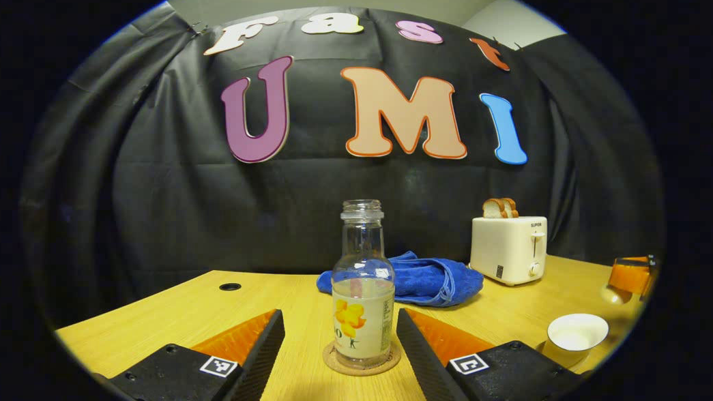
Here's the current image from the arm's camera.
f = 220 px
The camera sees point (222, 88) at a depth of 20.3 in.
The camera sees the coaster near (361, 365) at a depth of 6.1 in.
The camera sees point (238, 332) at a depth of 3.7 in.
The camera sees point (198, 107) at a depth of 19.9 in.
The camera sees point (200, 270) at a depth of 19.9 in.
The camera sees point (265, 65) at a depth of 20.2 in.
